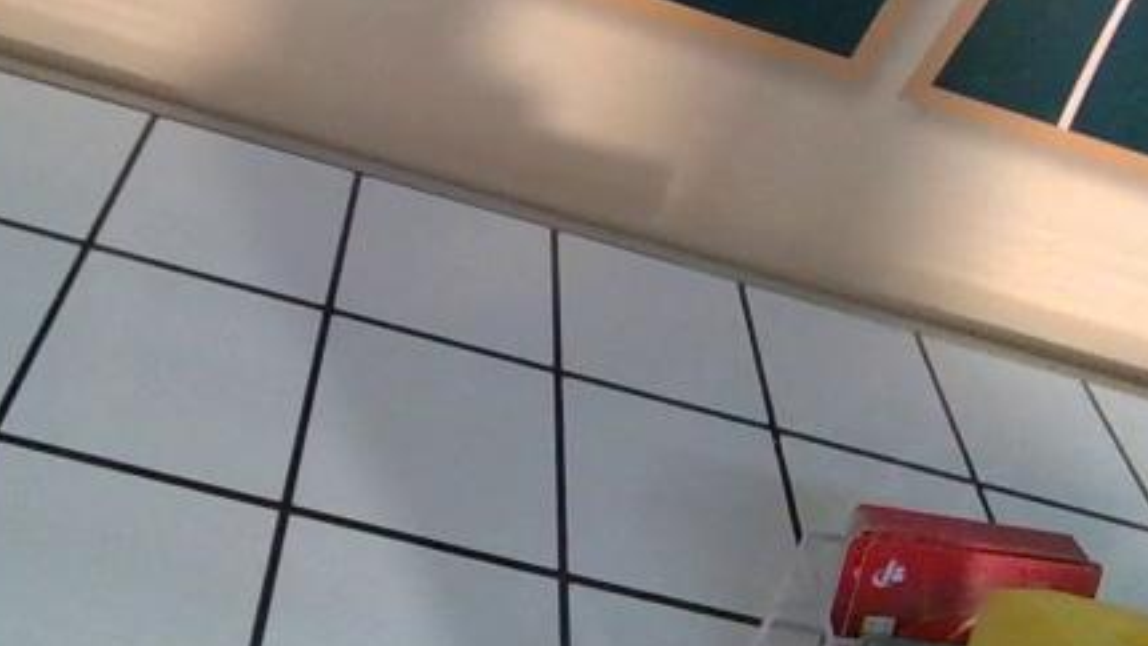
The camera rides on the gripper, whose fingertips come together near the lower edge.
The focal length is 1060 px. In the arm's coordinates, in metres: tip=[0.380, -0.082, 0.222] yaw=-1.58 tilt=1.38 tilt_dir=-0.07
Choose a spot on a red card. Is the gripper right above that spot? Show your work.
Red card: at (954, 572)
Where the gripper would land: below the picture
Error right in the picture ≈ 0.208 m
Error up in the picture ≈ 0.143 m
Picture right, in the arm's axes = (cos(yaw), sin(yaw)) = (cos(-1.58), sin(-1.58)) = (-0.009, -1.000)
Picture up, in the arm's axes = (-sin(yaw), cos(yaw)) = (1.000, -0.009)
Move = error right × picture right + error up × picture up = 0.208 × (-0.009, -1.000) + 0.143 × (1.000, -0.009) = (0.141, -0.209) m
New position = tip + move = (0.380, -0.082) + (0.141, -0.209) = (0.521, -0.291) m
Length of the move = √(0.141² + (-0.209)²) = 0.252 m
Lined up (within 0.02 m)? 0.252 ≥ 0.02, so no
